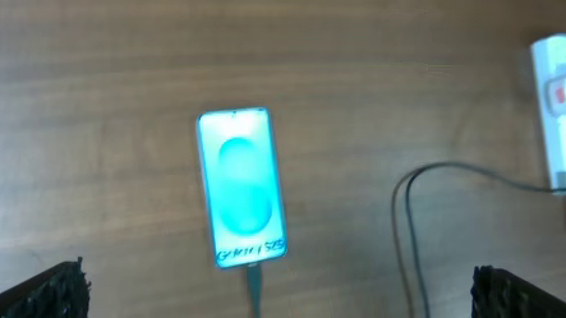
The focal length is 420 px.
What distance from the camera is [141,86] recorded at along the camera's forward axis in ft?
1.26

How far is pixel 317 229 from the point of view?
42.7 centimetres

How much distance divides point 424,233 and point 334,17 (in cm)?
26.1

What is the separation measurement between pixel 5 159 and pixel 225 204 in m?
0.19

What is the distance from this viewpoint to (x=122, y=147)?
37.6 centimetres

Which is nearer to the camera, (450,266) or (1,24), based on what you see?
(1,24)

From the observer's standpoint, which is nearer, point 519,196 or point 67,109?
point 67,109

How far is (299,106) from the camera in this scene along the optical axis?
0.43 m

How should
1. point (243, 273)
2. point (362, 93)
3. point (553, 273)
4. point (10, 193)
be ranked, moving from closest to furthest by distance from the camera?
1. point (10, 193)
2. point (243, 273)
3. point (362, 93)
4. point (553, 273)

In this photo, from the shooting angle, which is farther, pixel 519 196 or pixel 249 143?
pixel 519 196

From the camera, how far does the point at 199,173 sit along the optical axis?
0.40m

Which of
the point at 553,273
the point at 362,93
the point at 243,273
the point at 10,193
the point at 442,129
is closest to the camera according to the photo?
the point at 10,193

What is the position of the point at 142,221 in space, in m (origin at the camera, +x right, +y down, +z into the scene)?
(-0.126, 0.056, 0.376)

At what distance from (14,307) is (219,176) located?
32.0 centimetres

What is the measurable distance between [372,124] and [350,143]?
0.04 metres

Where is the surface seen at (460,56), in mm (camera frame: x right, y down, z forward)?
(219, -126, 500)

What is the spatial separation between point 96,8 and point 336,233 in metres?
0.32

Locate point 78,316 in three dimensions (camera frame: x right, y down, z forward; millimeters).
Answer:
(-46, 35, 95)

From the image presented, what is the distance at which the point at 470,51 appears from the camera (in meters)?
0.51

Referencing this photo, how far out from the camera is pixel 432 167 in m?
0.48

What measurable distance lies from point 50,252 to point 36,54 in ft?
0.56

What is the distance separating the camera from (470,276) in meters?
0.48

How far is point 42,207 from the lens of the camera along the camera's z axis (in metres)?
0.35
